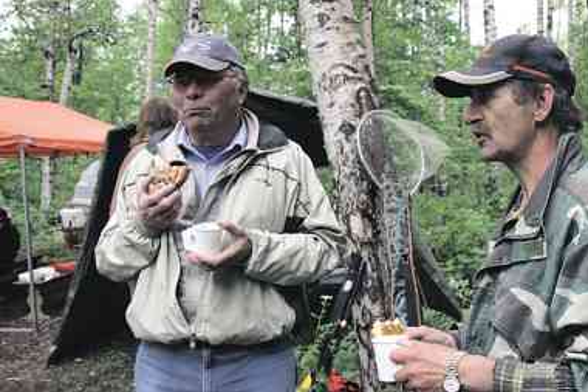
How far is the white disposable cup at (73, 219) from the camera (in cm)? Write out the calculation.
Edge pixels: (60, 216), (88, 216)
Real size ≈ 34.9 cm
Size in pixels = 88 − 60 = 28 px
Focal length ≈ 620 px
Depth = focal length × real size / size in pixels = 620 × 34.9 / 28 = 772.8 cm
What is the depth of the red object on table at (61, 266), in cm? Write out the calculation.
Edge pixels: (50, 265), (75, 263)
Real size ≈ 35.0 cm
Size in pixels = √((75 − 50)² + (265 − 263)²) = 25 px
Depth = focal length × real size / size in pixels = 620 × 35.0 / 25 = 868.0 cm
